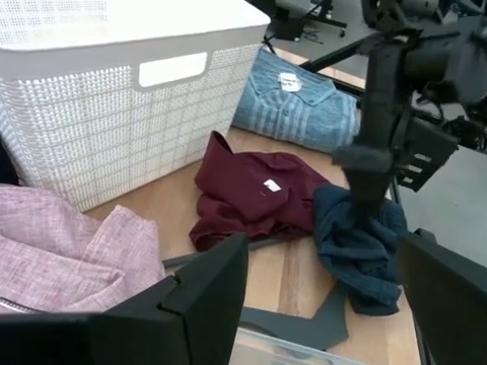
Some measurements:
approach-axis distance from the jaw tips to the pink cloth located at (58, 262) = 134 mm
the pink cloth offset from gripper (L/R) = Left 201 mm
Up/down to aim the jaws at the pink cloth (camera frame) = Down
